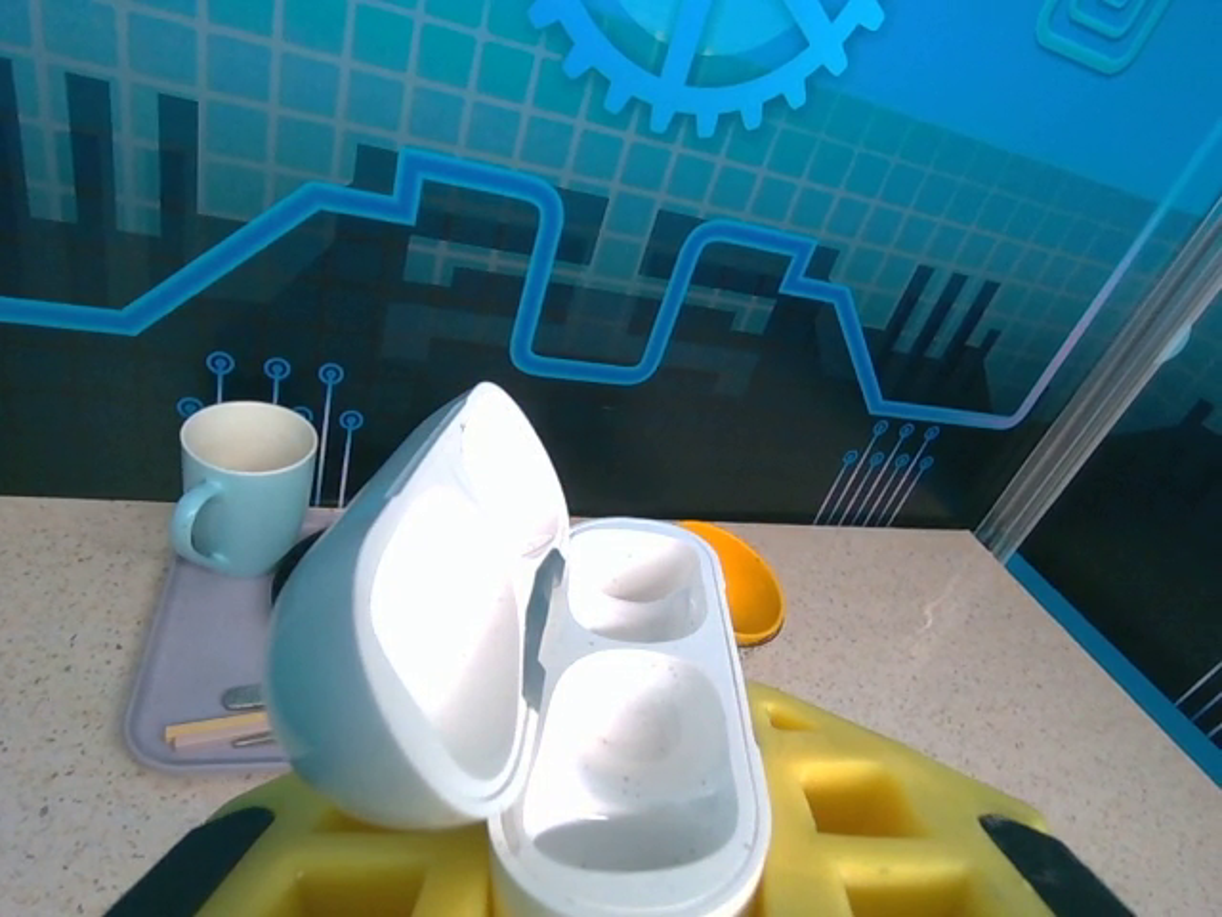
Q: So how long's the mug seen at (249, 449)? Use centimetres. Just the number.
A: 12.0
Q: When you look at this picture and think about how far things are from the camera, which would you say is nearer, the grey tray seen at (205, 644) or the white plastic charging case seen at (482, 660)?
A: white plastic charging case
